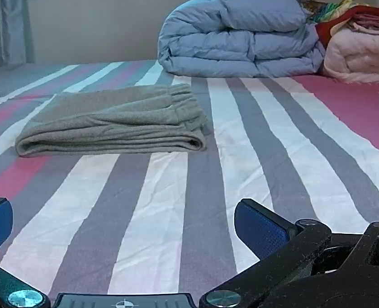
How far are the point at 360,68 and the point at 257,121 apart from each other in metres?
0.58

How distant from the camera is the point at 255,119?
62.0cm

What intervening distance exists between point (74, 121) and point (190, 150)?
0.18 meters

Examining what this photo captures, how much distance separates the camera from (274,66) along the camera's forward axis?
995mm

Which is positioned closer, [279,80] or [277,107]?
[277,107]

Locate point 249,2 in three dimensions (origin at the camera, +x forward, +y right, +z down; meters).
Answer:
(0.946, 0.199, -0.452)

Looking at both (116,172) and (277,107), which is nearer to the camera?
(116,172)

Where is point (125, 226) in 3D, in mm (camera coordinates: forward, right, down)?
(318, -60, 71)

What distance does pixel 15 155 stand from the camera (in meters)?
0.46

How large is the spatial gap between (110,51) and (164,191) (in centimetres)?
156.8

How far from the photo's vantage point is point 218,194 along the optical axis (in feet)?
1.24

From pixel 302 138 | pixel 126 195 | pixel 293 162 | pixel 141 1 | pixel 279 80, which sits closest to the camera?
pixel 126 195

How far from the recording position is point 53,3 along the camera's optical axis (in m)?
1.65

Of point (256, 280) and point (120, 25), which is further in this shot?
point (120, 25)

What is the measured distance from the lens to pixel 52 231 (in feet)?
0.99

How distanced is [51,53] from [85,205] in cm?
166.6

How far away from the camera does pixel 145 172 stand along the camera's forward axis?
42.6 cm

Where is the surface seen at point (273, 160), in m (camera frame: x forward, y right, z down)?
(0.458, 0.117, 0.010)

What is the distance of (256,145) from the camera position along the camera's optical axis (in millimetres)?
509

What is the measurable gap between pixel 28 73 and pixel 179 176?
3.329 ft

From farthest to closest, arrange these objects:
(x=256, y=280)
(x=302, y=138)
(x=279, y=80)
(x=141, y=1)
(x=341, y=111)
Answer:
(x=141, y=1)
(x=279, y=80)
(x=341, y=111)
(x=302, y=138)
(x=256, y=280)

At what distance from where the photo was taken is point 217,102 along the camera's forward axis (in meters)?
0.72

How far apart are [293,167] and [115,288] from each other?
0.945 ft
